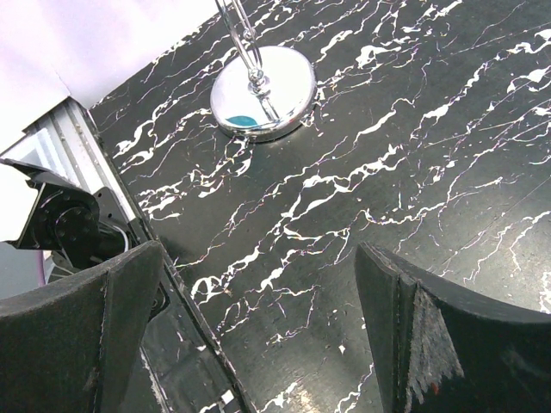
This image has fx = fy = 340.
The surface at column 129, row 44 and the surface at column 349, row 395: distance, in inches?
~22.7 in
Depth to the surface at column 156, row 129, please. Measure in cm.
~48.0 cm
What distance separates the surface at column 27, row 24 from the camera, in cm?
~45.2 cm
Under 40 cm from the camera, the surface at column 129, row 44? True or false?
false
